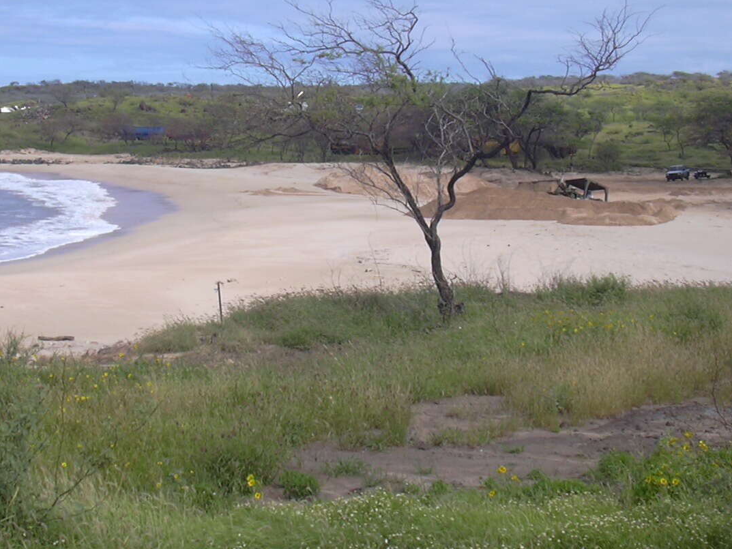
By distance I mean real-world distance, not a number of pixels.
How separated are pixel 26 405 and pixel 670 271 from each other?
19.0m

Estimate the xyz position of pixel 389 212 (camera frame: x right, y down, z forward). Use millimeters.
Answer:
(879, -2404, 35295)

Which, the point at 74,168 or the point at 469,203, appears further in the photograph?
the point at 74,168

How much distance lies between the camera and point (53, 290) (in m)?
18.7

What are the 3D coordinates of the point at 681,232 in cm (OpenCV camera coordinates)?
(940, -125, 2804)

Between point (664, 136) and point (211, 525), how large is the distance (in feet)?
191

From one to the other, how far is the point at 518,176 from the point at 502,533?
43081 millimetres

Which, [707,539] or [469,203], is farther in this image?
[469,203]

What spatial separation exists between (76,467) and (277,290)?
13114 millimetres

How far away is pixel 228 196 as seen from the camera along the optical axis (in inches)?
1765

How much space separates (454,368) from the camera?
881 centimetres

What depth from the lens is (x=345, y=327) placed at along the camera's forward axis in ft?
39.2

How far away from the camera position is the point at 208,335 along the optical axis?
12.0 meters

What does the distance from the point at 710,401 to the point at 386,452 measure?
310 centimetres

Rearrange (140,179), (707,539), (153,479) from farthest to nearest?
(140,179), (153,479), (707,539)

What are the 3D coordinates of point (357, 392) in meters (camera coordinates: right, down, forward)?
(-0.07, 0.95, 7.30)

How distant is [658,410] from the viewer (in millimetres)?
7705

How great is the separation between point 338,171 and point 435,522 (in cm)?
4304

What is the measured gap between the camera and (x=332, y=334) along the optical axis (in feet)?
37.9

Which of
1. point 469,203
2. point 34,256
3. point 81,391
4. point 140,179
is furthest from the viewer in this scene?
point 140,179

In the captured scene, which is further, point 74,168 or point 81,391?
point 74,168

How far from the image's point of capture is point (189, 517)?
445 centimetres

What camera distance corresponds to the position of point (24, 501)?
397 centimetres
